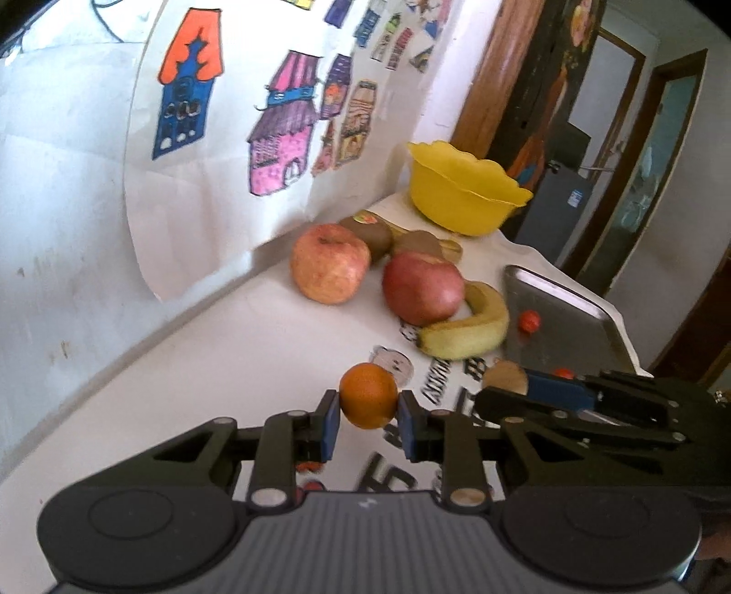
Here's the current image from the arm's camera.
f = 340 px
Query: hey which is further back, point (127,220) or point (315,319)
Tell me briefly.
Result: Point (315,319), by depth.
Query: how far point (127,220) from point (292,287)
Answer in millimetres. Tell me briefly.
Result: approx 160 mm
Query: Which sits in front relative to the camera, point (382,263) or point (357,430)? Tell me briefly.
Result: Point (357,430) is in front.
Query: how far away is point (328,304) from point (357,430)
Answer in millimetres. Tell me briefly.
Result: It's about 116 mm.
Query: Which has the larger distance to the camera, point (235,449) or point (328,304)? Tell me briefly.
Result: Point (328,304), by depth.
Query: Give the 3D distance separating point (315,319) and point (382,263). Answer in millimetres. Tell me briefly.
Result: ~124 mm
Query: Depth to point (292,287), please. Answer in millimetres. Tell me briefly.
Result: It's roughly 278 mm from the lens.
